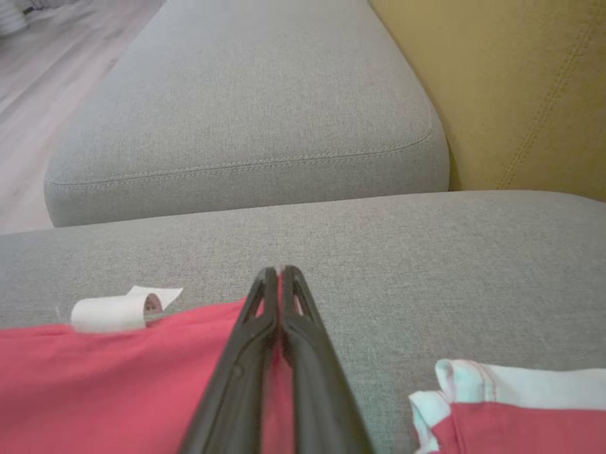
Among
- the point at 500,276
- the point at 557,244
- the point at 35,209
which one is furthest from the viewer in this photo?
the point at 35,209

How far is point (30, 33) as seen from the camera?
2.168 m

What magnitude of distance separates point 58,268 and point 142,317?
0.392ft

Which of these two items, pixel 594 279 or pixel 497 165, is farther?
pixel 497 165

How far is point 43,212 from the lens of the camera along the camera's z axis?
836 mm

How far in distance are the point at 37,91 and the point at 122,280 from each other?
1.833 metres

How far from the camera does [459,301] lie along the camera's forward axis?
19.3 cm

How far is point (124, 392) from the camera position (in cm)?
13.9

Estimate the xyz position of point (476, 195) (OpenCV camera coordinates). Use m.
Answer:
(0.150, -0.027, 0.285)

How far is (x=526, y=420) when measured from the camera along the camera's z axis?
11.7cm

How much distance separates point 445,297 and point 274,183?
0.232 m

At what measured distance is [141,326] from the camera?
0.536 ft

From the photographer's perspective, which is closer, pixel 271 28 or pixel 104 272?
pixel 104 272

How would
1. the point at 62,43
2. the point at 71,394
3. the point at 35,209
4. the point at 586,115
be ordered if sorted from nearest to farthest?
the point at 71,394, the point at 586,115, the point at 35,209, the point at 62,43

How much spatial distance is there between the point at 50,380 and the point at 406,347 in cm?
19.0

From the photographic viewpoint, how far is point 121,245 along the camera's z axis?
0.244 meters

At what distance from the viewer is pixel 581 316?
188mm

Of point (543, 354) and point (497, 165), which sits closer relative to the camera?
point (543, 354)

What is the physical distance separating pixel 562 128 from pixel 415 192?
0.144 m

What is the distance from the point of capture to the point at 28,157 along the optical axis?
3.419ft

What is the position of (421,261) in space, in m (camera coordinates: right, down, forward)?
(0.080, 0.024, 0.218)

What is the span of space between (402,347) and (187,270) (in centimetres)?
15.0

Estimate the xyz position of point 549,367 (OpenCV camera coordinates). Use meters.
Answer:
(0.129, 0.073, 0.163)
